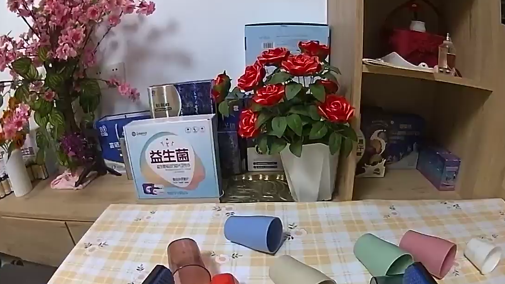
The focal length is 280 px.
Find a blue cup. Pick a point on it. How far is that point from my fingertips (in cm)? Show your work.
Where the fingertips would meet: at (286, 257), depth ~ 13.1 cm
Blue cup: at (253, 233), depth ~ 52.7 cm
Ahead = object depth - fingertip depth = 52.7 - 13.1 = 39.6 cm
Right of the fingertips ~ -6.3 cm
Down from the fingertips ~ 5.8 cm
Distance = sqrt(ahead**2 + right**2 + down**2) = sqrt(39.6**2 + (-6.3)**2 + 5.8**2) = 40.5 cm
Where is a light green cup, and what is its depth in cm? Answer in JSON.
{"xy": [381, 254], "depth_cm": 45.4}
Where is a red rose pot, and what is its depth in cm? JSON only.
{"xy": [310, 173], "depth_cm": 71.7}
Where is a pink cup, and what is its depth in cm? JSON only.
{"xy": [428, 252], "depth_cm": 46.2}
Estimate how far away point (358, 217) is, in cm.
67.3
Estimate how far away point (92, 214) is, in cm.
72.1
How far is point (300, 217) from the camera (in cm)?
67.6
